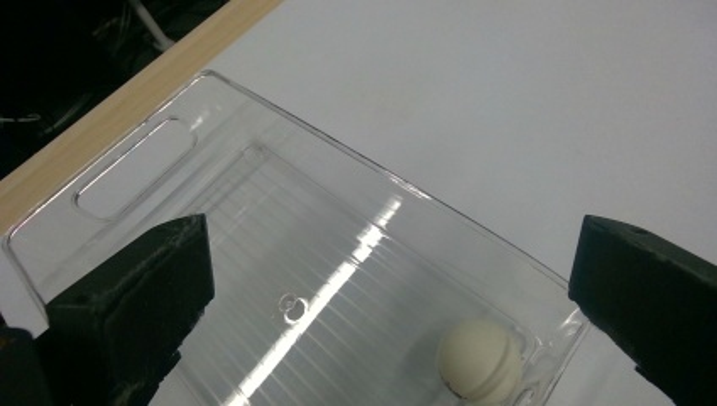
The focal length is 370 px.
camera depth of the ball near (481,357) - 17 centimetres
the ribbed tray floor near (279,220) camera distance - 27 centimetres
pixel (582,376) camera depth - 20 centimetres
